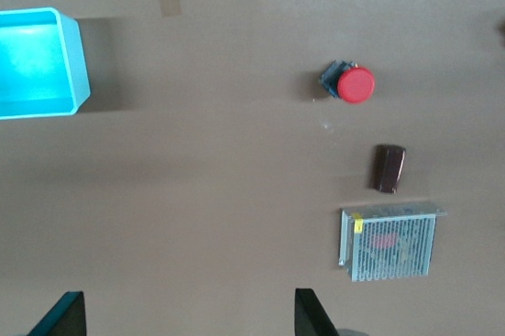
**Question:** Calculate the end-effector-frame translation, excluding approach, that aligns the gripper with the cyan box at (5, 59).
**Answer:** Left: 0.245 meters, up: 0.167 meters.

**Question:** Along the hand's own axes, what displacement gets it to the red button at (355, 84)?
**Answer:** Right: 0.156 meters, up: 0.127 meters, forward: 0.215 meters.

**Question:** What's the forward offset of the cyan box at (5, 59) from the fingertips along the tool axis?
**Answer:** 0.281 meters.

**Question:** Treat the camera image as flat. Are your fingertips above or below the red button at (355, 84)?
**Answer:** Below.

